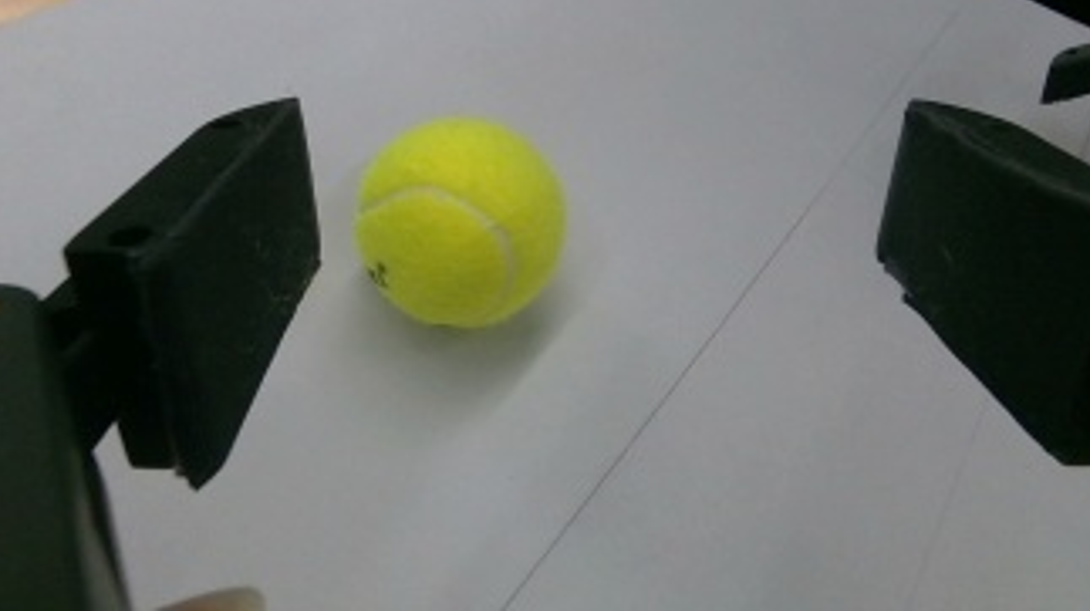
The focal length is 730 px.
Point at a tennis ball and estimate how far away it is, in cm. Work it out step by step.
Location: (460, 194)
Edge pixels: (356, 222), (565, 222)
Size in pixels = 565 - 356 = 209 px
True size ≈ 6.3 cm
Distance from the camera = focal length · true size / size in pixels = 730 · 6.3 / 209 = 22.0 cm
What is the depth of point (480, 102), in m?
0.321
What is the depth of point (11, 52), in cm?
29.2
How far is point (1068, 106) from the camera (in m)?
0.404
